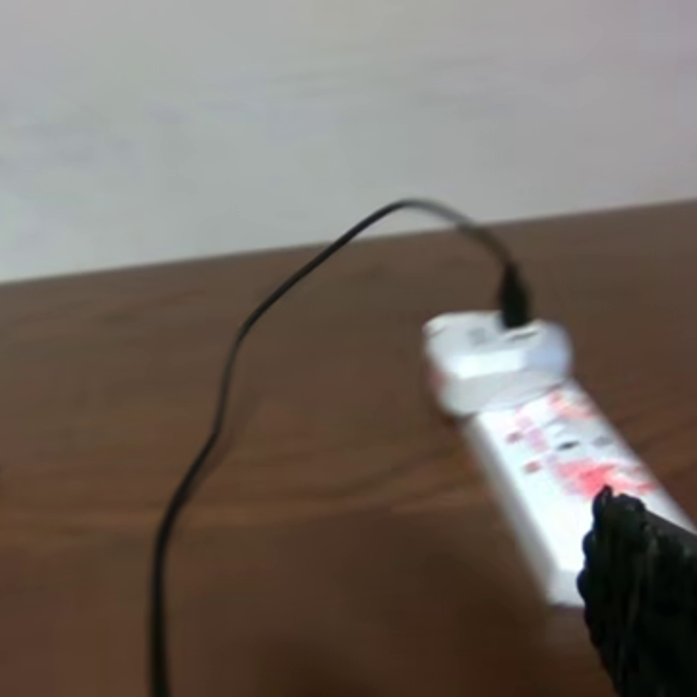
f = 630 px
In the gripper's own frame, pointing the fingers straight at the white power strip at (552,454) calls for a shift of 14 cm to the right and 10 cm down.
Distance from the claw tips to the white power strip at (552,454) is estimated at 25 cm.
